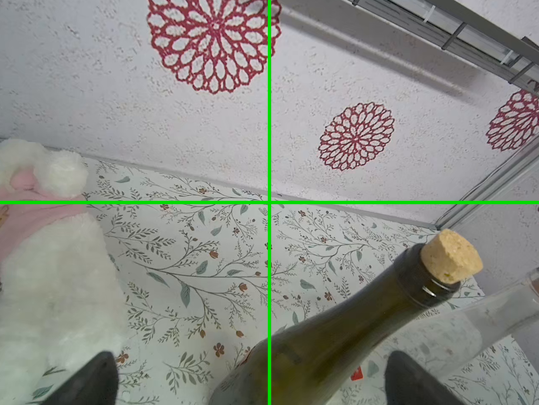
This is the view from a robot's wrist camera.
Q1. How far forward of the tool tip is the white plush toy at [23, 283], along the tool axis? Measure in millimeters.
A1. 164

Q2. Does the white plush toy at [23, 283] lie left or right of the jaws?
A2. left

